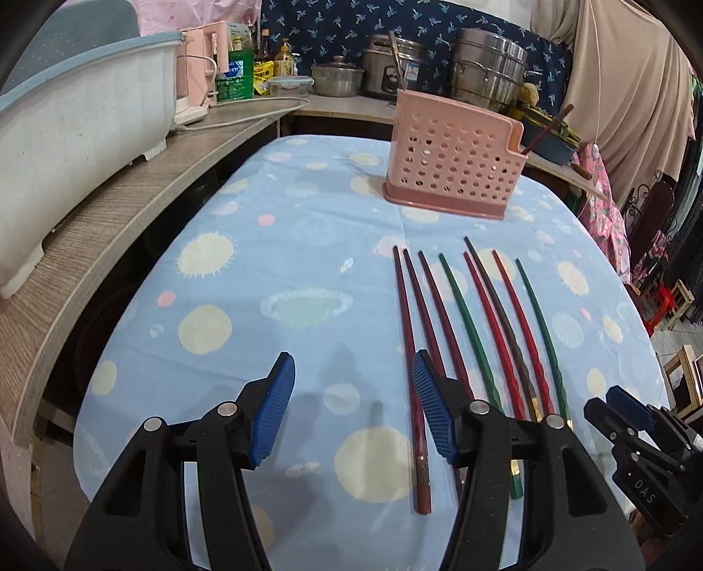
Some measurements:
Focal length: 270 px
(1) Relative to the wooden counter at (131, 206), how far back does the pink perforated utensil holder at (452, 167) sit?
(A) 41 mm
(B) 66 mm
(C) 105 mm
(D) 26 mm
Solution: (C)
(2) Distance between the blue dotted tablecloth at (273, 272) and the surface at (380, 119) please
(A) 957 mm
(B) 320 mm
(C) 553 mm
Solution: (C)
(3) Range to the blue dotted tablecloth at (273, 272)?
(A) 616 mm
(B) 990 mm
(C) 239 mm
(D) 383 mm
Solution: (C)
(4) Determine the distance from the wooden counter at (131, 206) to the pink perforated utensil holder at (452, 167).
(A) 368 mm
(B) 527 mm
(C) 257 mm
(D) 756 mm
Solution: (A)
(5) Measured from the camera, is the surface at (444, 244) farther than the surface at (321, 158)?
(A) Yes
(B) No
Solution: (B)
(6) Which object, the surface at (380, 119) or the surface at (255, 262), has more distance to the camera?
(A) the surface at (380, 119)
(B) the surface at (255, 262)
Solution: (A)
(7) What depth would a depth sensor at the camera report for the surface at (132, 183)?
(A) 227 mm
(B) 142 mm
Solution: (A)
